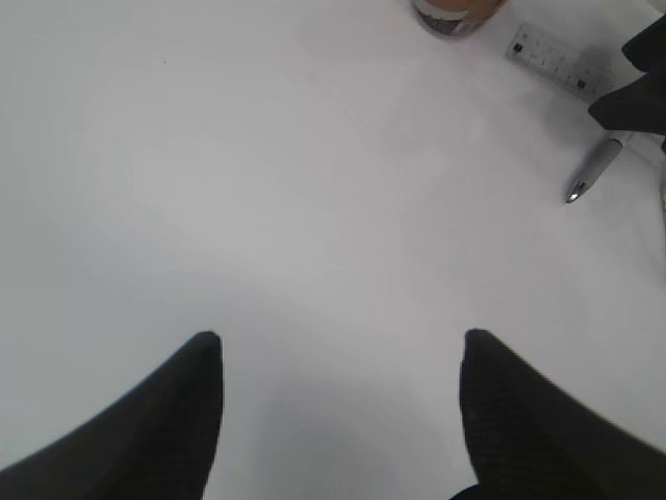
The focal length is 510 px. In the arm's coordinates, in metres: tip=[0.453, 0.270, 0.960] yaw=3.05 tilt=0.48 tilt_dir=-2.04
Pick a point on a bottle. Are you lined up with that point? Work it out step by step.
Bottle: at (450, 18)
Spot straight below the gripper: (278, 310)
Offset right in the image ≈ 0.099 m
Offset up in the image ≈ 0.177 m
Image right, in the arm's axes = (cos(yaw), sin(yaw)) = (cos(3.05), sin(3.05)) = (-0.996, 0.091)
Image up, in the arm's axes = (-sin(yaw), cos(yaw)) = (-0.091, -0.996)
Move = offset right × image right + offset up × image up = 0.099 × (-0.996, 0.091) + 0.177 × (-0.091, -0.996) = (-0.115, -0.167) m
Goal = tip + move = (0.453, 0.270) + (-0.115, -0.167) = (0.338, 0.103) m
Distance to move = √((-0.115)² + (-0.167)²) = 0.203 m
Lined up (within 0.02 m)? 0.203 ≥ 0.02, so no
